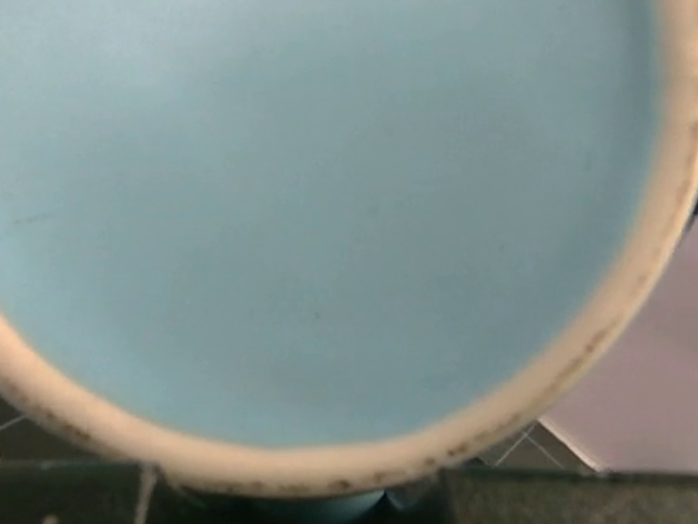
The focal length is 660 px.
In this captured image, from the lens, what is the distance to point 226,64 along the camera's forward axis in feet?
0.228

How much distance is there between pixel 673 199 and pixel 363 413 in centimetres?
3.9

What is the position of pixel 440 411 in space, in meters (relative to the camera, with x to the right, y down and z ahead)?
(0.009, 0.015, 0.066)

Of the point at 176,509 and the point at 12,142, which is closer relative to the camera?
the point at 176,509

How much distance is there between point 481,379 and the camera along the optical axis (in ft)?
0.219

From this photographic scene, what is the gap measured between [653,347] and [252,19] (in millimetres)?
799

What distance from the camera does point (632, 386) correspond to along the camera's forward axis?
31.60 inches

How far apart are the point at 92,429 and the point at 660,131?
0.066 meters

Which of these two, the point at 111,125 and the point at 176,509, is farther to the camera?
the point at 111,125

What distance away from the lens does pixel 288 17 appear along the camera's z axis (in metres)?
0.070

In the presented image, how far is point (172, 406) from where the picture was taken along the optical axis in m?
0.064

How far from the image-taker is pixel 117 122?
0.222ft

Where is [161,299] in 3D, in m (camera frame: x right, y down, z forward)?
(-0.019, 0.004, 0.067)

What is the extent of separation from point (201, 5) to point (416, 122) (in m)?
0.026

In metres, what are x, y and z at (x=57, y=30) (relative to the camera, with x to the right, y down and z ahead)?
(-0.030, -0.024, 0.066)

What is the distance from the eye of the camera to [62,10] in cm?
6.7

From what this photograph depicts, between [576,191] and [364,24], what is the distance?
0.029 metres

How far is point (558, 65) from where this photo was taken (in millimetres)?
71

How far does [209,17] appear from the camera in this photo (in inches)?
2.74

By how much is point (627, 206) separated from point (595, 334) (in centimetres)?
1.4
